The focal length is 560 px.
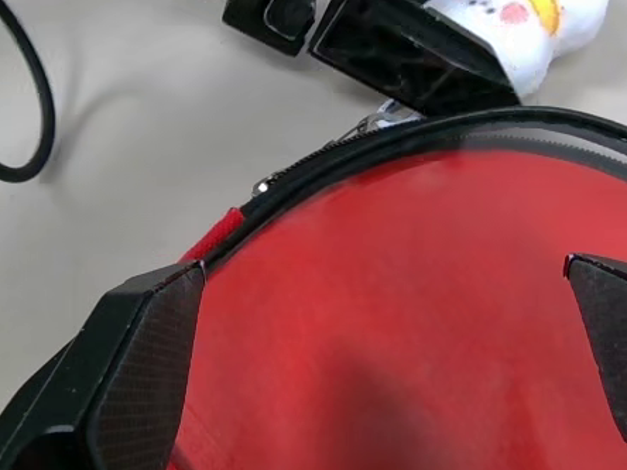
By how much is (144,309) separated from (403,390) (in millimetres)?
76

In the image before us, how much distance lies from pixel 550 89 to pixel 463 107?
1.91 inches

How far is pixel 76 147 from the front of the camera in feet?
0.66

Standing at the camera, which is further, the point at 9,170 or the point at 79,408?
the point at 9,170

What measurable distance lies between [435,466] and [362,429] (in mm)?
19

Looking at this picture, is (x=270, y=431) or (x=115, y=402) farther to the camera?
(x=270, y=431)

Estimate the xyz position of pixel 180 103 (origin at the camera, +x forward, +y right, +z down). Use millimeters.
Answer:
(209, -50, -49)

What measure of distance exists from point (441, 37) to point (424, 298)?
77 mm

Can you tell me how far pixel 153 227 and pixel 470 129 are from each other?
0.10 meters

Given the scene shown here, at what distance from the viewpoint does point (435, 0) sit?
0.642 feet

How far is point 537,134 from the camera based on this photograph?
159 millimetres

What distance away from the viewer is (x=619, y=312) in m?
0.09

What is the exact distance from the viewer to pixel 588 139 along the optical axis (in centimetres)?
16.0

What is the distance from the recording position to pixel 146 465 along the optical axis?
0.07 metres

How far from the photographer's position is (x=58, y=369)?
66 mm

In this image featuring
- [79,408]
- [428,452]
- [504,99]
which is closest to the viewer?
[79,408]

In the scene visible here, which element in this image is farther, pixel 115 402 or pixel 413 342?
pixel 413 342

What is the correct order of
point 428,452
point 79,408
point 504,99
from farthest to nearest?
point 504,99 > point 428,452 > point 79,408

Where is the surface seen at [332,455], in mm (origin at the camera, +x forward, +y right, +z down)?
(130, 5, 51)

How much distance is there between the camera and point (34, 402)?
0.06 meters

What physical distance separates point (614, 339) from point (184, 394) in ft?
0.23

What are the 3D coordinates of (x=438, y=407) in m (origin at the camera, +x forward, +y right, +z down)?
(0.131, 0.030, 0.041)

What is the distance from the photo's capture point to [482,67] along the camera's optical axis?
0.17m
